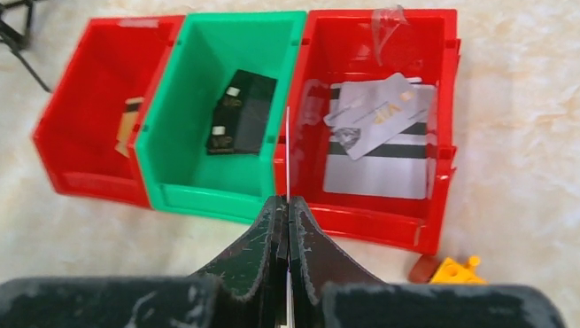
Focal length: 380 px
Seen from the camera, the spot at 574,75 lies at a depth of 321 millimetres.
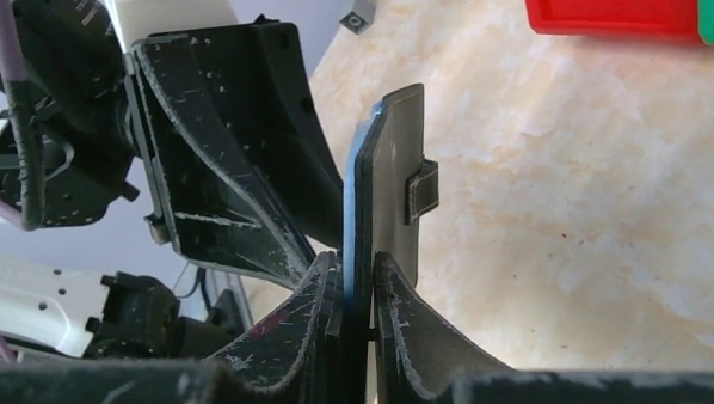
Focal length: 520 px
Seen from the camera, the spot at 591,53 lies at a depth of 322 millimetres.
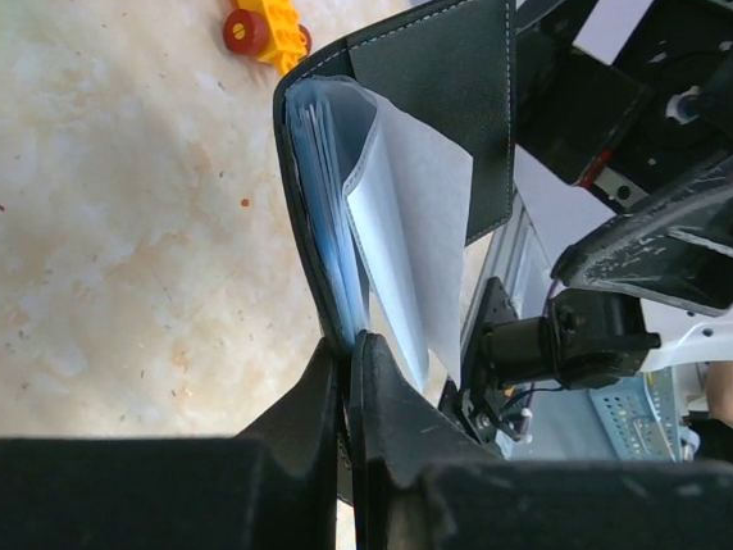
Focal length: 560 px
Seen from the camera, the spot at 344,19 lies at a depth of 491 millimetres.
